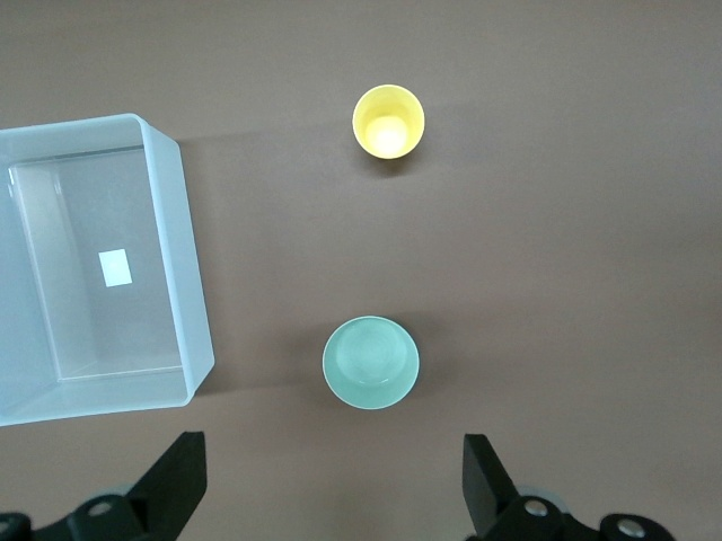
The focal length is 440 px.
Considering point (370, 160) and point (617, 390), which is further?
point (617, 390)

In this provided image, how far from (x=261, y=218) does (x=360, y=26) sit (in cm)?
26.6

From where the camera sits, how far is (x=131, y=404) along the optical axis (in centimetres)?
51.0

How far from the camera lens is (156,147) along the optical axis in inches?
18.92

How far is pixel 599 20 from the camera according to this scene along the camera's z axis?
523mm

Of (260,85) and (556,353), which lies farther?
(556,353)

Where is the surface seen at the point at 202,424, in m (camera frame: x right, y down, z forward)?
(-0.225, 0.208, 0.606)

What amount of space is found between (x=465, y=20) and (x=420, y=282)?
0.33m

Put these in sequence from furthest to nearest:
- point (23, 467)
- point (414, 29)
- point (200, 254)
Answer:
point (23, 467) > point (200, 254) > point (414, 29)

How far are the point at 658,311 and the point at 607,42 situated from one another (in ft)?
1.14

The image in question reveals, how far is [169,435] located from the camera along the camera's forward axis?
609 mm

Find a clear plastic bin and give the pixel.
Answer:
[186,272]

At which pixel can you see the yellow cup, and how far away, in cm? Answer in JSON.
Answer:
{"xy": [389, 121], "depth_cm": 53.9}

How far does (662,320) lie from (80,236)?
776 mm

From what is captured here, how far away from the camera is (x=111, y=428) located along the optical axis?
609 millimetres

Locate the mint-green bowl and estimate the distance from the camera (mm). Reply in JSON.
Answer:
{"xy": [370, 361], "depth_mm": 586}

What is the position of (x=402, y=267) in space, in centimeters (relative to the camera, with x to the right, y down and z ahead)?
(4.9, -1.0, 57.1)

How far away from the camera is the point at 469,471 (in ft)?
0.46

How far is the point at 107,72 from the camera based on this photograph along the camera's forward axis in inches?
21.33

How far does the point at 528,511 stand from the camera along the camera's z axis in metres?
0.10
